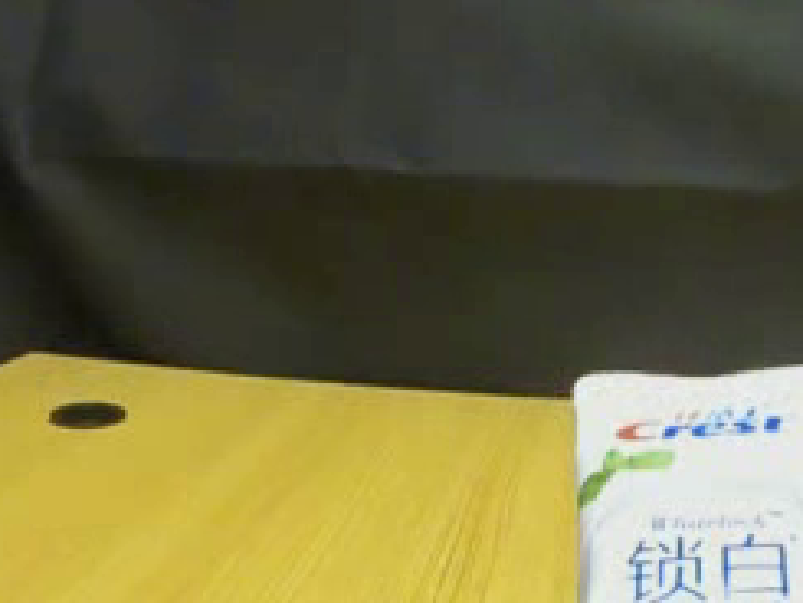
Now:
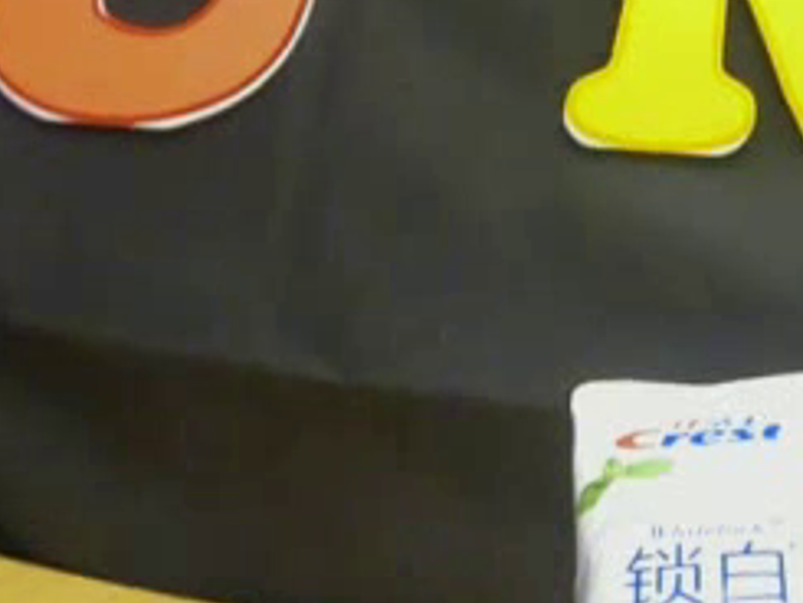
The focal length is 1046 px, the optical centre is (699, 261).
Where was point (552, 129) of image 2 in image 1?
out of view
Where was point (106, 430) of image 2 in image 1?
[223, 235]
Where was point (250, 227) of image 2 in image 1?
[340, 58]
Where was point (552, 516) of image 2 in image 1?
[595, 276]
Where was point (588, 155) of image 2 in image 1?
out of view
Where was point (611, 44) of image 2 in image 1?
out of view
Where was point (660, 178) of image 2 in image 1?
out of view
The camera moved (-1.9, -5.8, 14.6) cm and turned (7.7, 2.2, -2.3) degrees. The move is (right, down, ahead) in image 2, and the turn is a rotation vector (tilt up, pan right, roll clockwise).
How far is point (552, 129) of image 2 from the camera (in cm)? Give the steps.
Same point in image 1: out of view, so can't triangulate
Depth by eye ≈ 58.0 cm
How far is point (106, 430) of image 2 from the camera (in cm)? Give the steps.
Same point in image 1: (223, 235)
Lens distortion: too large to triangulate
Depth by eye ≈ 56.6 cm
